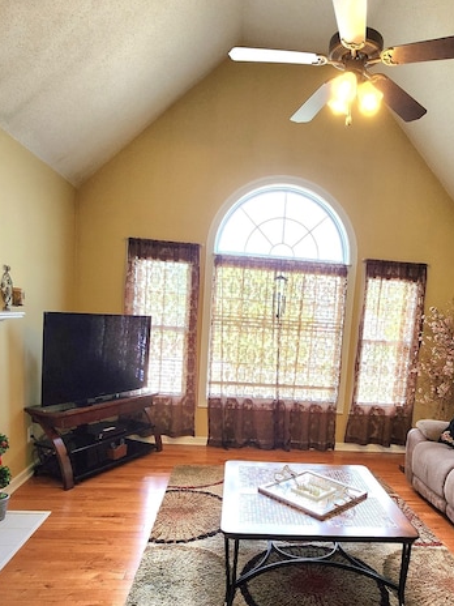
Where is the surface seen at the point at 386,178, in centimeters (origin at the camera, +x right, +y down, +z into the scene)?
(173, -127, 474)

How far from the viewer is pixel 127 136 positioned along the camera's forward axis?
4636 millimetres

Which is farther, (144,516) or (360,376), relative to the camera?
(360,376)

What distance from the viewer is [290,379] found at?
4.63m

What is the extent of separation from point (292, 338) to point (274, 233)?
1156mm

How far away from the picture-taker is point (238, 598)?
2.07 metres

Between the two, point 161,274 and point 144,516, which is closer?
point 144,516

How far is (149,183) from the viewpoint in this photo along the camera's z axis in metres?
4.78

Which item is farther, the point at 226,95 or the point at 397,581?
the point at 226,95

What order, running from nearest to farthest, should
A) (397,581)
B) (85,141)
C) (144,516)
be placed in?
(397,581) → (144,516) → (85,141)

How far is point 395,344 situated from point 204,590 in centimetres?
334

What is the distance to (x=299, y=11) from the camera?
3.97m

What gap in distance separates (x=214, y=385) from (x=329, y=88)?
10.2 ft

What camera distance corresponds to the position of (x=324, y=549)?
2.53 metres

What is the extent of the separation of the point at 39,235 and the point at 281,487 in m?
2.89

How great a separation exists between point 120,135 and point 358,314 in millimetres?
2868

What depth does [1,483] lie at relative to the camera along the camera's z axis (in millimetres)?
2952

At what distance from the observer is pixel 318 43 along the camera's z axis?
174 inches

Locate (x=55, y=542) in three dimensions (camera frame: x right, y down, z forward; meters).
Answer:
(-1.06, 1.51, 2.68)

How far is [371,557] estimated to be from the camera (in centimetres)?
244

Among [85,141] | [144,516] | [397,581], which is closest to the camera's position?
[397,581]

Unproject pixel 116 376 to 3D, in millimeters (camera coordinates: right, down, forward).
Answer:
(-983, 720, 4123)

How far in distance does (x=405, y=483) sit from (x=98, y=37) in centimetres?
408
